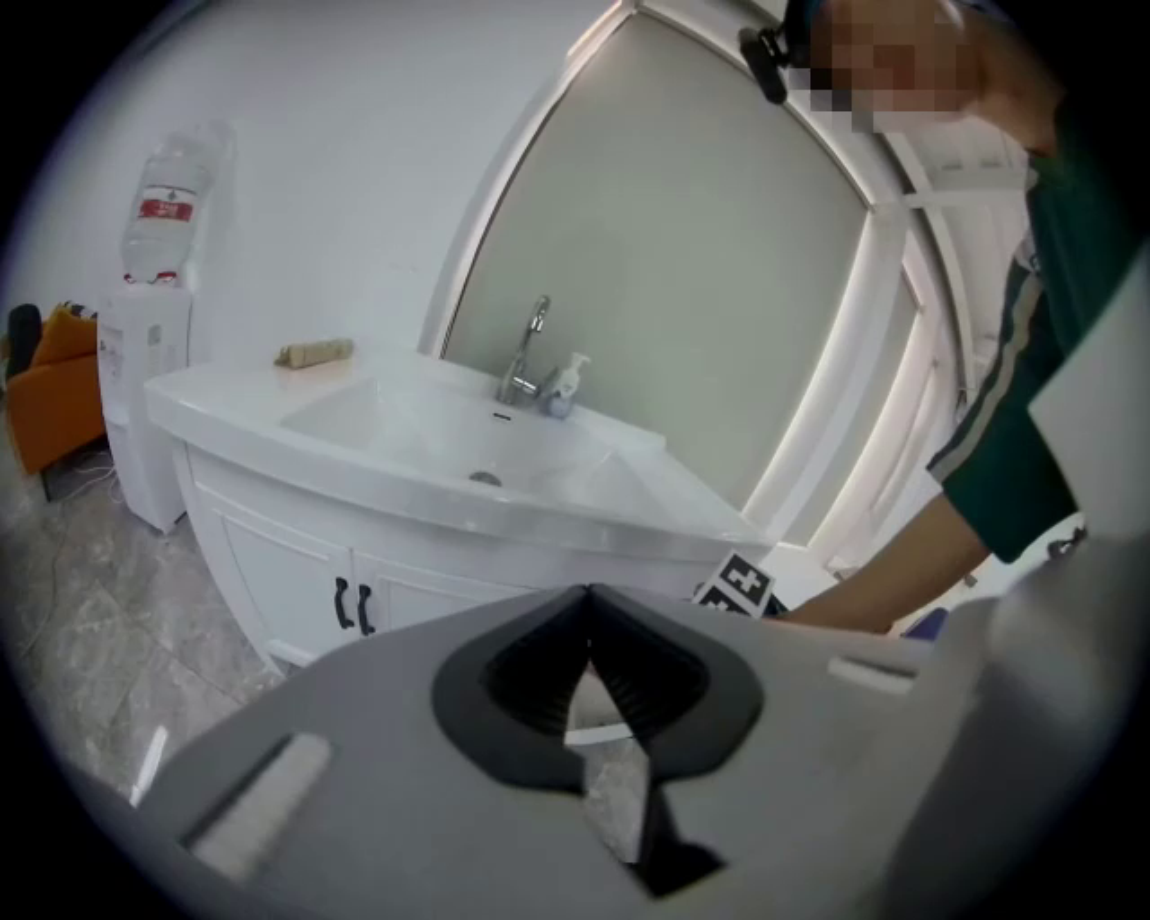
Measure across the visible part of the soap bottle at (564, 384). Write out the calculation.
True span ≈ 17.2 cm
Endpoints: (553, 416), (576, 352)
Span in pixels = √((576 − 553)² + (416 − 352)²) = 68 px
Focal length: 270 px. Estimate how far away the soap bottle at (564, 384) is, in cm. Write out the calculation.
Distance from the camera = focal length × true span / span in pixels = 270 × 17.2 / 68 = 68.3 cm
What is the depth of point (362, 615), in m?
0.310
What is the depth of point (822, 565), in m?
1.655
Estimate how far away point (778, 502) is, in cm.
119.1
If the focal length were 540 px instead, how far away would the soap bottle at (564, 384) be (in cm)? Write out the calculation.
Distance from the camera = focal length × true span / span in pixels = 540 × 17.2 / 68 = 136.6 cm
